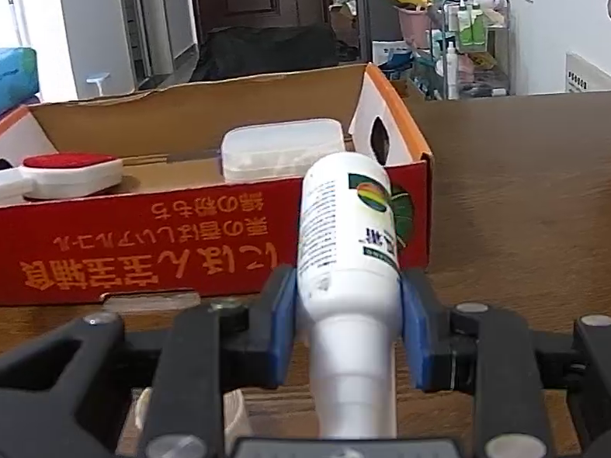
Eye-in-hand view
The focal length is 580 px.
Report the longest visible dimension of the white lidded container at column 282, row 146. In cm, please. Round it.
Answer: Roughly 6 cm.
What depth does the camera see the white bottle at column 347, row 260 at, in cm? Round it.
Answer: 13 cm or so.
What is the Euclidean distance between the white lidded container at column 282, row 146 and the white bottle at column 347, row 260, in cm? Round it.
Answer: The distance is about 17 cm.
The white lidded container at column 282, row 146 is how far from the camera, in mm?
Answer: Its depth is about 297 mm.
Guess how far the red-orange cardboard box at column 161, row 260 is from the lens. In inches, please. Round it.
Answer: Depth: 12 in.
